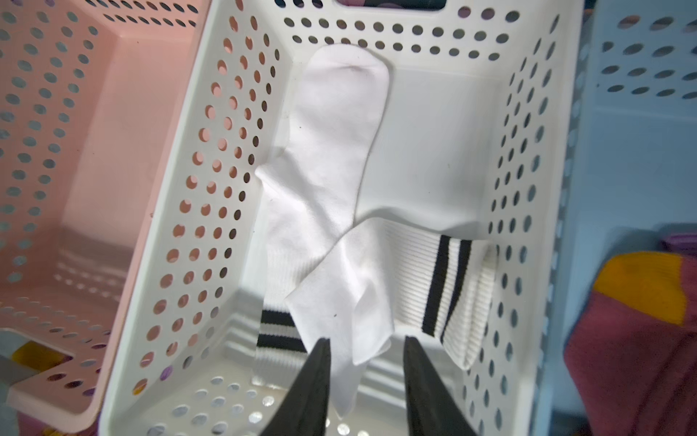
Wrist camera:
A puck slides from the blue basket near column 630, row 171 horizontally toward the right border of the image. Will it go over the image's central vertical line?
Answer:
No.
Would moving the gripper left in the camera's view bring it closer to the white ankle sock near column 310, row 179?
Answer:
Yes.
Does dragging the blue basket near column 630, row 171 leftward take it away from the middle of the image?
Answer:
No.
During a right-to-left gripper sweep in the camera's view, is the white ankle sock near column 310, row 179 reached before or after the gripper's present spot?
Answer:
After.
